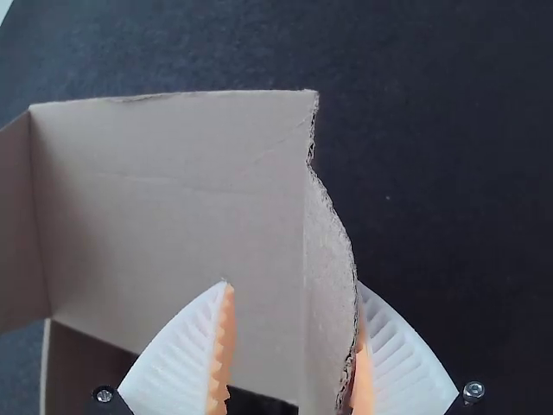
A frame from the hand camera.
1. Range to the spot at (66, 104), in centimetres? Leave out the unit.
20.1
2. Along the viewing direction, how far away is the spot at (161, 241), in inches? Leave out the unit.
7.7
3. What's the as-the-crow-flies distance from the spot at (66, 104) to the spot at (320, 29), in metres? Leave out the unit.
0.204
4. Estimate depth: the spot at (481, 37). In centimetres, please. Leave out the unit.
28.4
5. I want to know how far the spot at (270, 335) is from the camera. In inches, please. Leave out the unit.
7.3
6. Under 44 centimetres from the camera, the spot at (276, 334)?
Yep.
